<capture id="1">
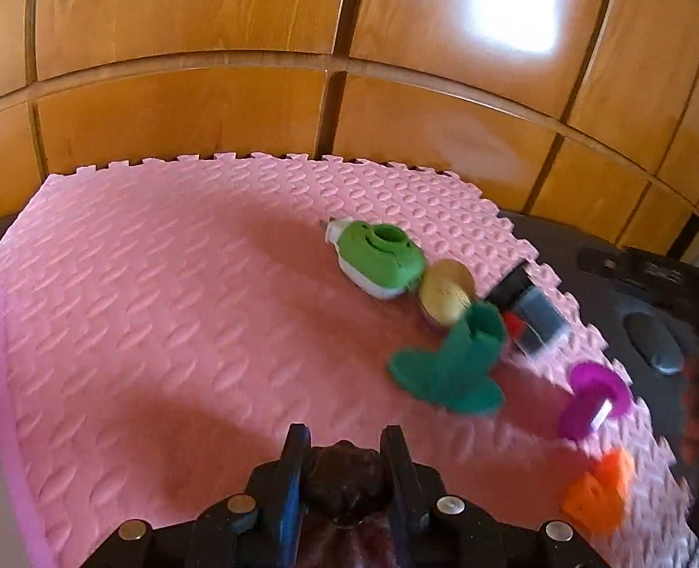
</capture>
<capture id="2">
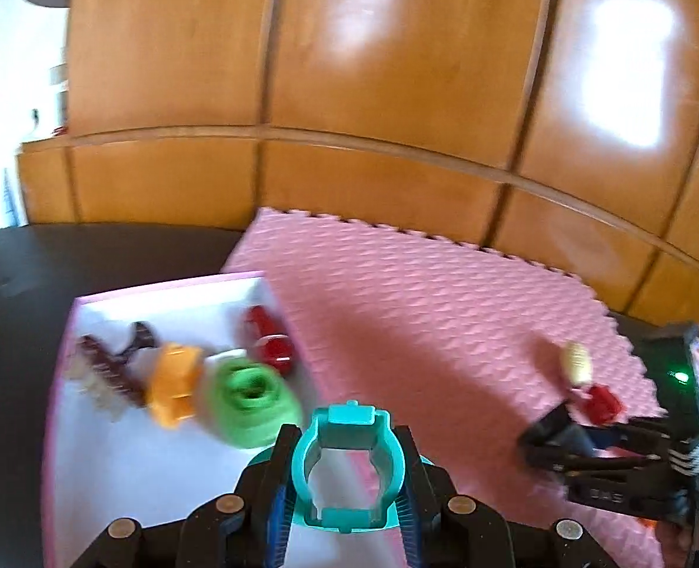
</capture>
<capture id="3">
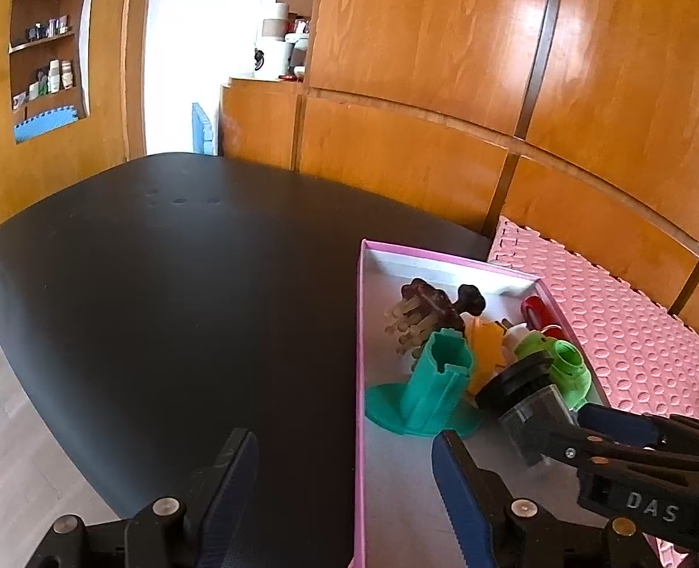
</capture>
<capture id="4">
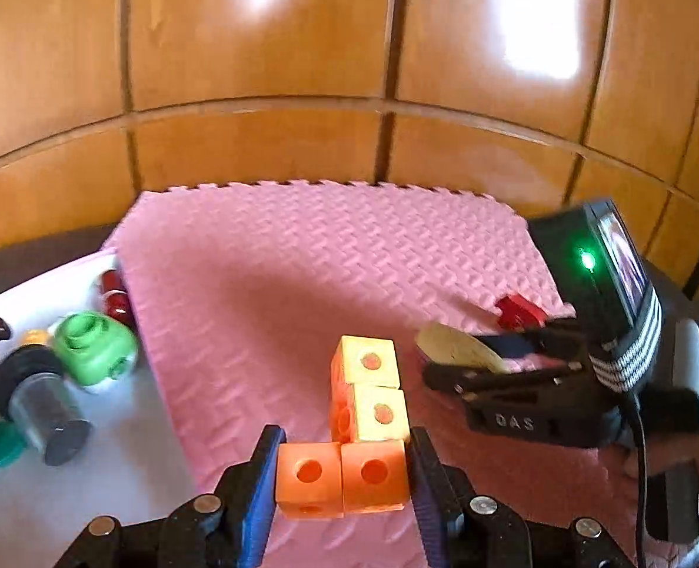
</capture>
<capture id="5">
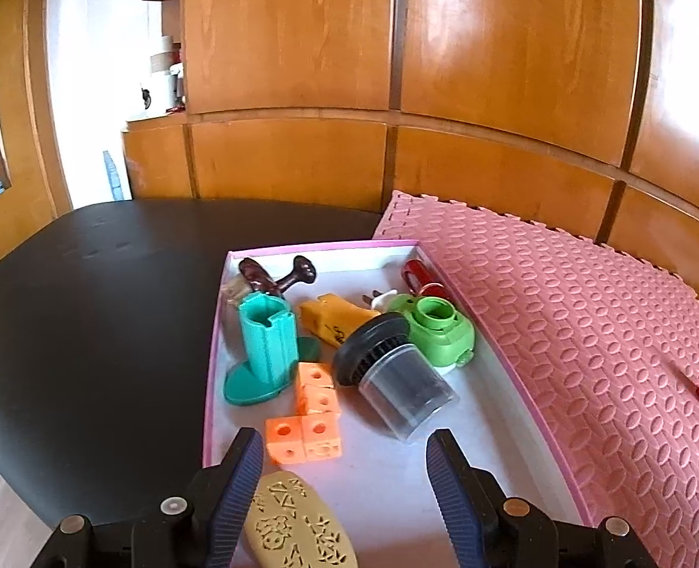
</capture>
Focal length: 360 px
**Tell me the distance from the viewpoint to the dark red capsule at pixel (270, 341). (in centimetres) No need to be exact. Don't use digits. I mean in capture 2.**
twenty-seven centimetres

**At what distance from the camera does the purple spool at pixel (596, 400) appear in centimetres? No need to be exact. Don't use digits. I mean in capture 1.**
nineteen centimetres

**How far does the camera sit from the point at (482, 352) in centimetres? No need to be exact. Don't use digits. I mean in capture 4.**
twenty-three centimetres

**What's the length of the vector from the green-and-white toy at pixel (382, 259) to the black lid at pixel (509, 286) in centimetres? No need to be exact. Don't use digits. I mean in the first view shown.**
nine centimetres

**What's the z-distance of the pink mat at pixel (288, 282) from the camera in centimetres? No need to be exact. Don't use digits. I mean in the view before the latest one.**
thirty-two centimetres

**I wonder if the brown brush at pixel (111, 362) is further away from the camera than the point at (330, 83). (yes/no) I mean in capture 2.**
no

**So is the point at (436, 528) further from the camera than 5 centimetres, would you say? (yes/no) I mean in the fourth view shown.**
yes

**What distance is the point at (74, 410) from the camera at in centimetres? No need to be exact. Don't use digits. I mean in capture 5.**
twenty-three centimetres

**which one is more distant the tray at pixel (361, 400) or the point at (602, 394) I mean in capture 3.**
the point at (602, 394)

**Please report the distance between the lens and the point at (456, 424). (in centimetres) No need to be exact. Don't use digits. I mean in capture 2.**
twenty-seven centimetres

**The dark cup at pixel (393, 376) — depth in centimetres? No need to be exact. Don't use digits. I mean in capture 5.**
nineteen centimetres

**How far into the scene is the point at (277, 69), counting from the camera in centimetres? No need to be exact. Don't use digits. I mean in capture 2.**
forty-five centimetres

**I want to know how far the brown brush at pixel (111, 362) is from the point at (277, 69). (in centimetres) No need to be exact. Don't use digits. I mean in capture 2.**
forty-four centimetres

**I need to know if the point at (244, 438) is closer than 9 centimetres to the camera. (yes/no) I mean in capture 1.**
no

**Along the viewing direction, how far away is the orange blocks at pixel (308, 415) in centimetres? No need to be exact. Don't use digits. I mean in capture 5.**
nineteen centimetres

